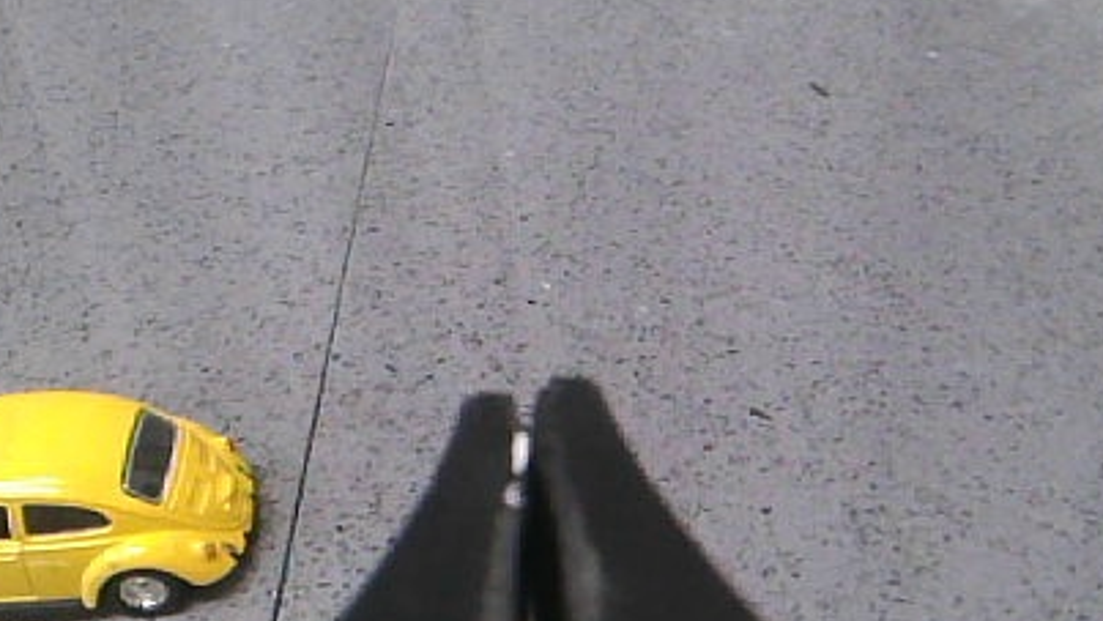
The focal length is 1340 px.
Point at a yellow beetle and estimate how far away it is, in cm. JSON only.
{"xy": [86, 496], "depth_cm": 30.9}
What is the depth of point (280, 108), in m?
0.508
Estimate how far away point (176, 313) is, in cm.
41.1
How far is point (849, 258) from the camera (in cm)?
42.7
